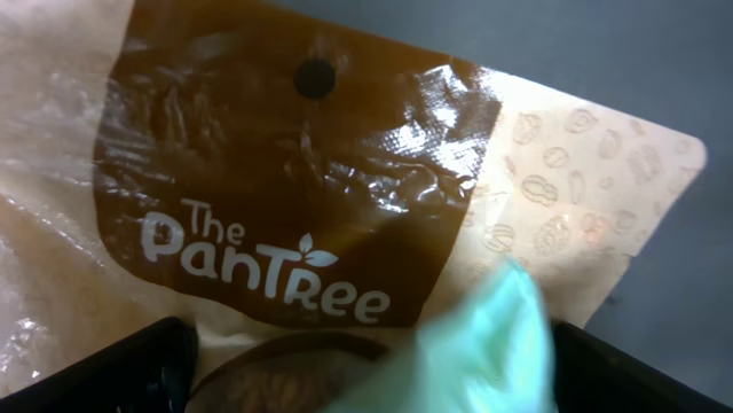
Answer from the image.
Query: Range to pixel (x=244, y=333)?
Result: 9.4 centimeters
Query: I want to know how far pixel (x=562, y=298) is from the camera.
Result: 9.1 centimeters
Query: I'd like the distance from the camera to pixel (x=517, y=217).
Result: 8.8 centimeters
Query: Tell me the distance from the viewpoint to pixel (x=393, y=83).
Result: 8.6 centimeters
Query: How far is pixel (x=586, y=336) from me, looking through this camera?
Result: 8.2 centimeters
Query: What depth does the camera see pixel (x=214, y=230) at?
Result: 8.9 centimeters
